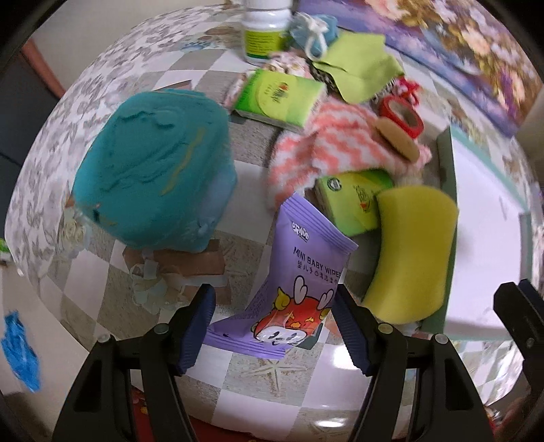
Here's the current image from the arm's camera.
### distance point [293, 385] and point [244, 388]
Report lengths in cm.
4.1cm

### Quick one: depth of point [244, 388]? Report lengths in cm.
13.8cm

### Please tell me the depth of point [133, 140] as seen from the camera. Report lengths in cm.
8.5cm

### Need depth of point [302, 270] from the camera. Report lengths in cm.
9.1cm

